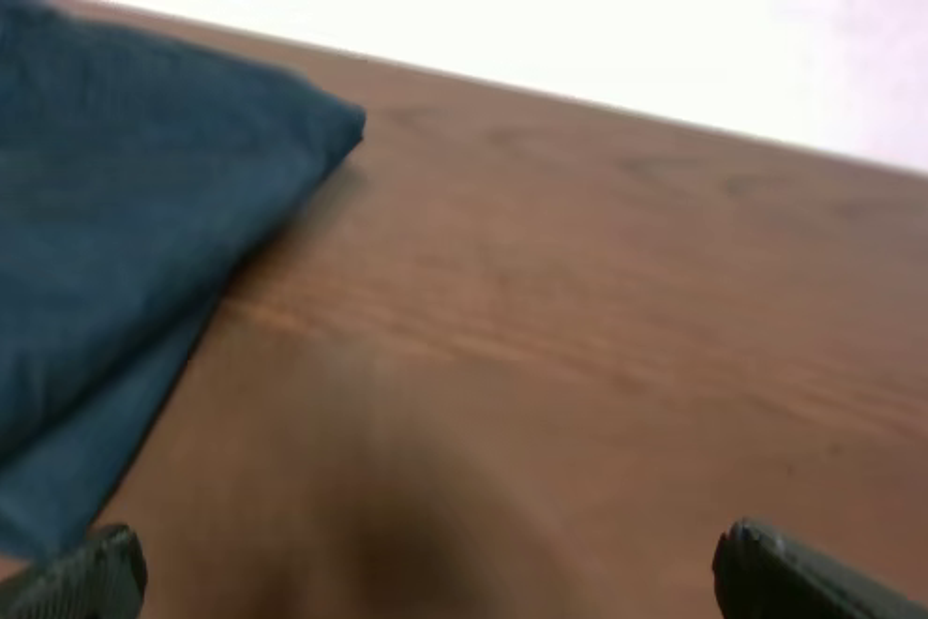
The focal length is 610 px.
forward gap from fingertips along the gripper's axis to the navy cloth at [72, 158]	23 centimeters.
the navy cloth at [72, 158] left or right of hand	Left.
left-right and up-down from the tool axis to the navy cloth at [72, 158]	Left 17 centimeters, up 2 centimeters.
